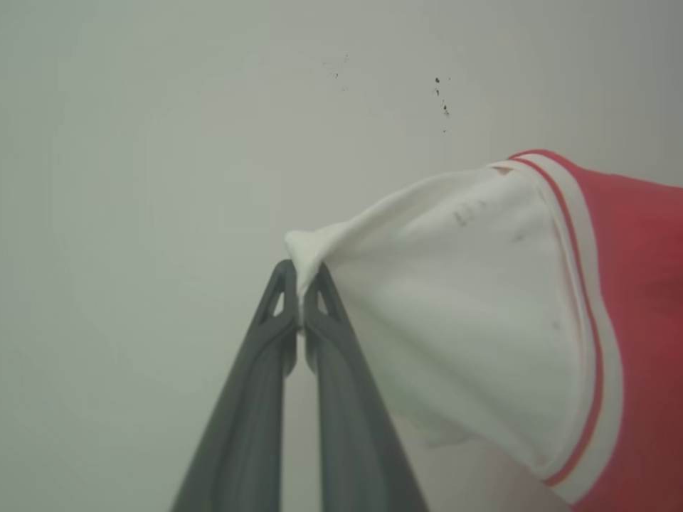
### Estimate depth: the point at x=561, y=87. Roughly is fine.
328mm

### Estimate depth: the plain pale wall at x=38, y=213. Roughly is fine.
299mm

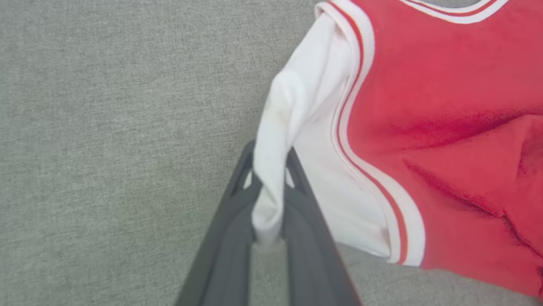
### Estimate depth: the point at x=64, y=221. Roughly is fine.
165mm

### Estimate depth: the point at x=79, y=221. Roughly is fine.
165mm

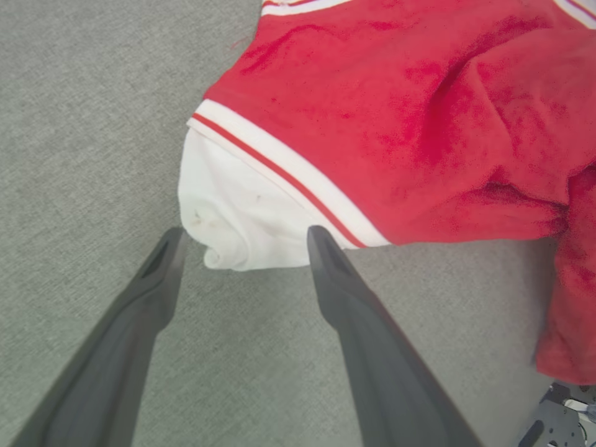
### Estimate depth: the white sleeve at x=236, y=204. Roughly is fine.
141mm

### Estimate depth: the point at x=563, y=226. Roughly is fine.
183mm

